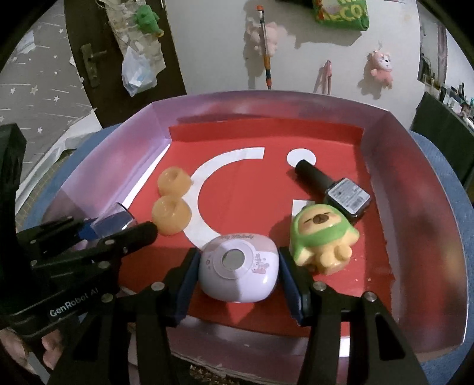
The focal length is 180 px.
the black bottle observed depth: 13 cm.
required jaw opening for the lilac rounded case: 5 cm.
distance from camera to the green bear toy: 9 cm.
